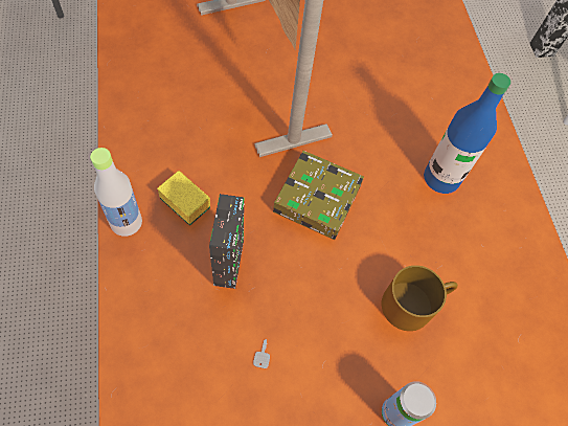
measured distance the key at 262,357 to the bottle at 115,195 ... 369mm
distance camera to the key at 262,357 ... 992mm
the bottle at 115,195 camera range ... 950mm
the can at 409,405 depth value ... 845mm
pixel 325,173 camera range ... 1122mm
